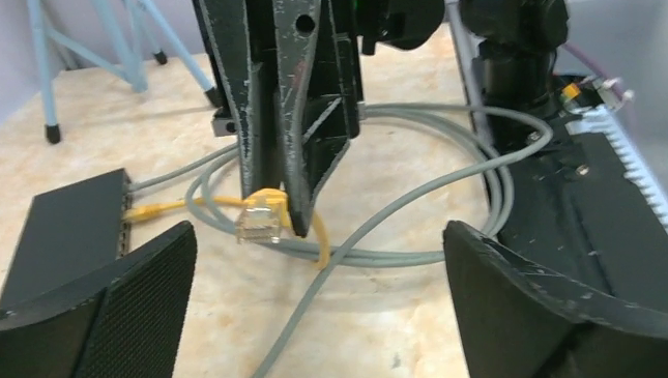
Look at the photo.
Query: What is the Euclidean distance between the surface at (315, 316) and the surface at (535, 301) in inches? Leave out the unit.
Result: 10.4
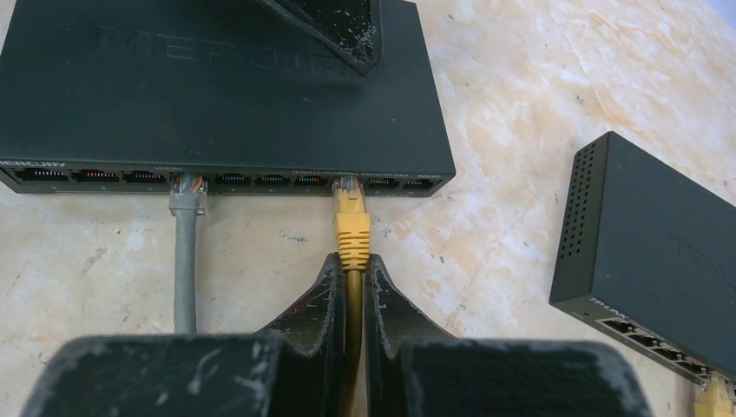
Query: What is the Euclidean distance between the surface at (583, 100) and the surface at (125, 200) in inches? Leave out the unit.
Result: 10.5
